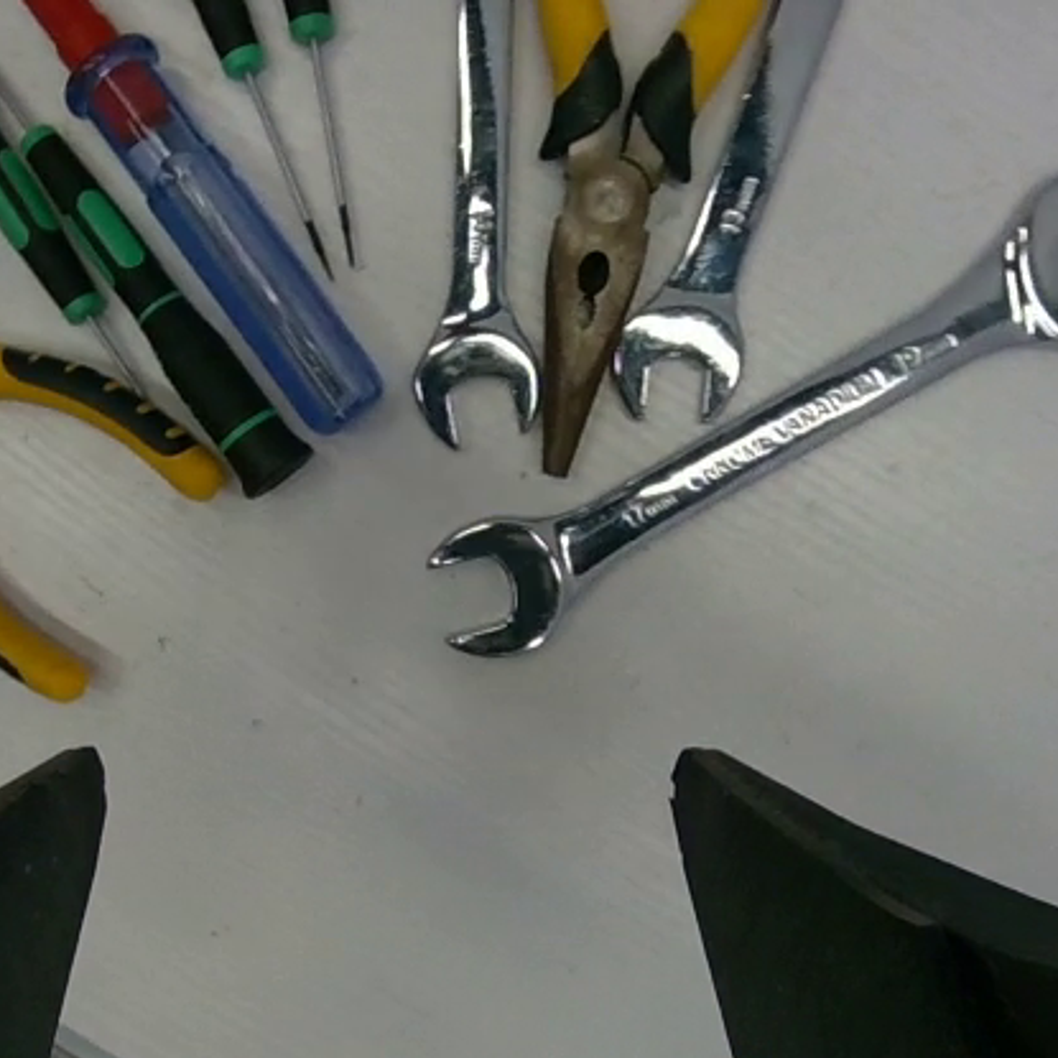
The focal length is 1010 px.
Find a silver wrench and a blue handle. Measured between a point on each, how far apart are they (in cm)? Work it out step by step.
Silver wrench: at (687, 319), depth ≈ 22.5 cm
Blue handle: at (200, 202), depth ≈ 21.5 cm
Gap across the image ≈ 11.0 cm
Depth gap = 22.5 − 21.5 = 1.0 cm
Straight-line distance = √(gap across the image² + depth gap²) = √(11.0² + 1.0²) = 11.0 cm
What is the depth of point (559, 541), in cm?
23.8
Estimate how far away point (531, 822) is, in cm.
25.4
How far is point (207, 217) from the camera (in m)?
0.215
